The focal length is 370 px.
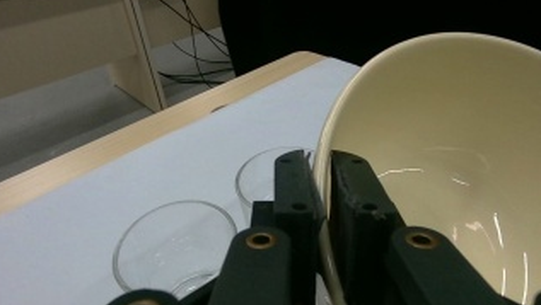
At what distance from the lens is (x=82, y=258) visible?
0.330 metres

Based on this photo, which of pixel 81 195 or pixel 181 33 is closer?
pixel 81 195

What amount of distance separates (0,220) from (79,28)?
1.351 m

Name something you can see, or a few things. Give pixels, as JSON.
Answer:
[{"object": "bowl", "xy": [490, 172]}]

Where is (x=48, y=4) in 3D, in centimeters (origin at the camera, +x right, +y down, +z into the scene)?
(-81.6, -54.8, 139.8)

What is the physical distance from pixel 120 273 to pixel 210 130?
287 mm

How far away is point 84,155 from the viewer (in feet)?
1.615

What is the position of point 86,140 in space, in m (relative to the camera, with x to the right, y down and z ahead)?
(-0.866, -0.056, 1.779)

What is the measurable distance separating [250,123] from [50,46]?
4.366 ft

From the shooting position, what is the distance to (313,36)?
155.0 cm

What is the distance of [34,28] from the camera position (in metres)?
1.402

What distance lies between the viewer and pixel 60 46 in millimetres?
1489

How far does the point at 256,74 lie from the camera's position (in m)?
0.658

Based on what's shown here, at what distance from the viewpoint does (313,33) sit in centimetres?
154.3

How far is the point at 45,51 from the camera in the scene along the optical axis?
146.0cm

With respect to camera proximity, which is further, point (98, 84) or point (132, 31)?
point (98, 84)

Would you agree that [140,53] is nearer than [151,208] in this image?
No

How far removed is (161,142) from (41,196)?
14.0 cm
